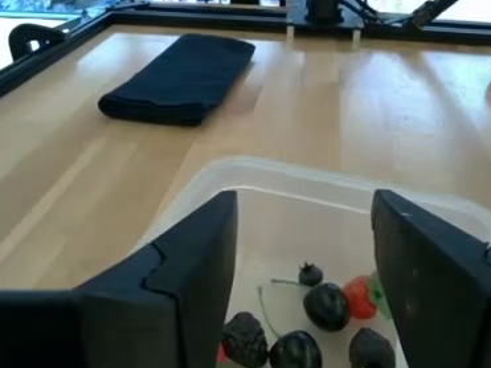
On the wrist cam picture, the small dark stemmed fruit at (295,351) is away from where the fingers aim, vertically, by 119 mm down.
The axial distance from the jaws to the small dark stemmed fruit at (295,351) is 69 mm.
